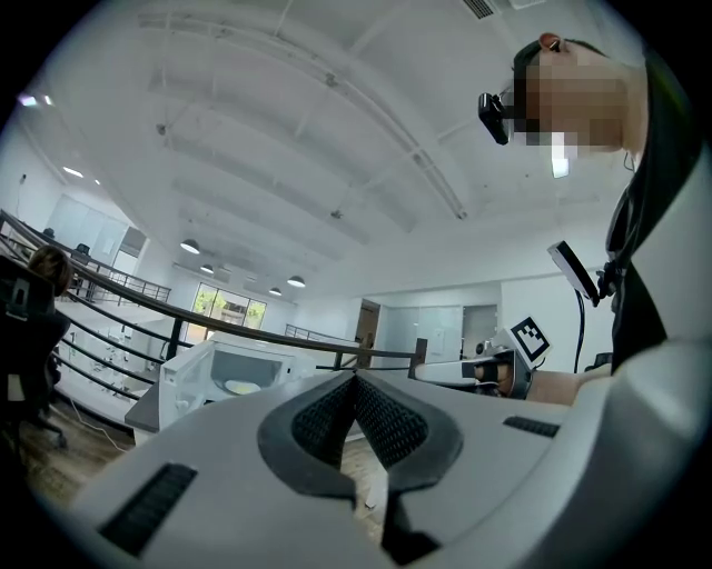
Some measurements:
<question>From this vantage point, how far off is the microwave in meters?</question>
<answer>0.64</answer>
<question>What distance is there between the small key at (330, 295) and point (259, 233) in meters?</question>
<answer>No small key in this image.</answer>
